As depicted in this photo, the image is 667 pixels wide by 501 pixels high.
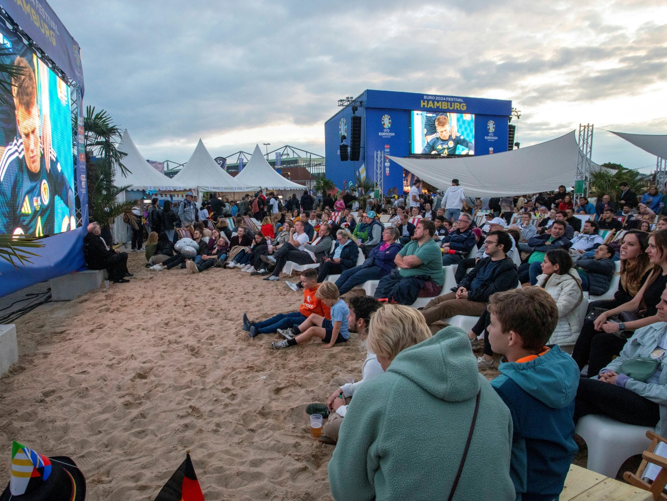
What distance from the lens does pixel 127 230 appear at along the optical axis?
537 inches

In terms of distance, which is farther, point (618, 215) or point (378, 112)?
point (378, 112)

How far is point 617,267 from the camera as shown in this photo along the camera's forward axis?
541cm

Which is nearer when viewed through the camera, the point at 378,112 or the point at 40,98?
the point at 40,98

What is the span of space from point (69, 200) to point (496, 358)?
7202 mm

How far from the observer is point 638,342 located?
2.86 metres

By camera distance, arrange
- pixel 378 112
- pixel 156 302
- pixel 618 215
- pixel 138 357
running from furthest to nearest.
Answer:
pixel 378 112
pixel 618 215
pixel 156 302
pixel 138 357

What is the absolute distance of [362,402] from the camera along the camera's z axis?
1216 mm

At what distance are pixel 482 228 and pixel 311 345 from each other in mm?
7191

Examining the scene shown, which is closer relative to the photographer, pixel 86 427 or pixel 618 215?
pixel 86 427

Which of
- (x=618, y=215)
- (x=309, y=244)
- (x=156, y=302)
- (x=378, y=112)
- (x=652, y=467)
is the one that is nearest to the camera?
(x=652, y=467)

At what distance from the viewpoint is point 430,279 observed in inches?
214

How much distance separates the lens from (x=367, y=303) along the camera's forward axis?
3.33 meters

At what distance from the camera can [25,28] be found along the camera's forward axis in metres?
5.68

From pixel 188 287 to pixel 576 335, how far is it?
569cm

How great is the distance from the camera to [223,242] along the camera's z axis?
983cm

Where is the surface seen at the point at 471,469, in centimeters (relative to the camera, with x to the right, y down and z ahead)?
(36, 57, 119)

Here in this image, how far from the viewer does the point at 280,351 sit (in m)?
4.40

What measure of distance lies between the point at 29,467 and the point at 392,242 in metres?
5.35

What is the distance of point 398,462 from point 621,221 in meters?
8.86

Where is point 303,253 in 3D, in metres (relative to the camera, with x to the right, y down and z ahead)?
(-0.58, 0.05, 8.13)

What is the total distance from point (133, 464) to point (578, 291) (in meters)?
3.56

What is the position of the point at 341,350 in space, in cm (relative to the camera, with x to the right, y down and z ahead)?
(6, 98, 438)
